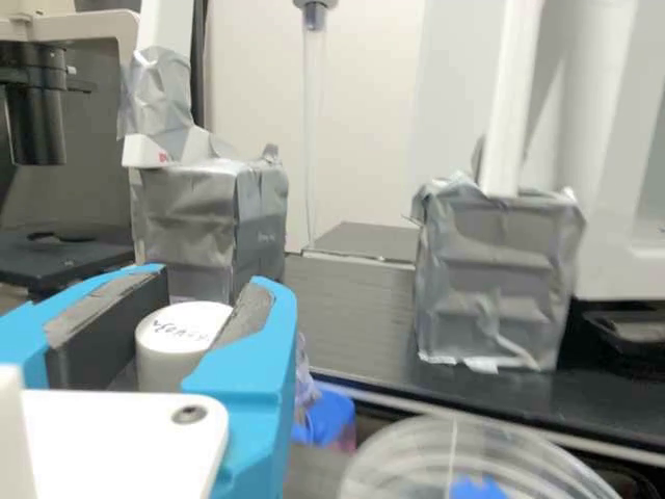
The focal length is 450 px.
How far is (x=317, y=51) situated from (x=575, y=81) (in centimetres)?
17.8

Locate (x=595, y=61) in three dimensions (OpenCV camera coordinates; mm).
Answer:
(168, -122, 297)

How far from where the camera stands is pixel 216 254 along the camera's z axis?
0.359m

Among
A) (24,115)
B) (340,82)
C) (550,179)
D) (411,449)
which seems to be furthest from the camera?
(340,82)

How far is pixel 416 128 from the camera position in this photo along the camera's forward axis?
594 mm

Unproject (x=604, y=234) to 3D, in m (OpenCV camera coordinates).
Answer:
(0.178, -0.010, 0.305)

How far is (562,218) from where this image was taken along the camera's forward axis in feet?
0.895

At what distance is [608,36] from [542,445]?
0.255m

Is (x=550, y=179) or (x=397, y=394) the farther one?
(x=550, y=179)

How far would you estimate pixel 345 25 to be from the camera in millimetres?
1095

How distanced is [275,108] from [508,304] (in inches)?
40.23

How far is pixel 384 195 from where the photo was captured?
1.143 meters

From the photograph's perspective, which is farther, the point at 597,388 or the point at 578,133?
the point at 578,133

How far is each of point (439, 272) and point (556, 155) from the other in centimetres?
13.2

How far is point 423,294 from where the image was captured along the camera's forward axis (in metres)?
0.300

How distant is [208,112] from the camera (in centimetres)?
125.7

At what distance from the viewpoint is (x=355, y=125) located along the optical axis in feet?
3.718

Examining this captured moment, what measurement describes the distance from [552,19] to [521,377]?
25.9 cm

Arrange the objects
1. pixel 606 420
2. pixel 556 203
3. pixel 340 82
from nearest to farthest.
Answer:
1. pixel 606 420
2. pixel 556 203
3. pixel 340 82

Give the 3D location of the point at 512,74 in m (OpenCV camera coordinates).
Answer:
(0.104, -0.104, 0.271)

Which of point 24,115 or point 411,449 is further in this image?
point 24,115

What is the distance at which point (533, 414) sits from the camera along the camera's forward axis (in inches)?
9.75

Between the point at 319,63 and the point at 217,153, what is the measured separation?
144 millimetres
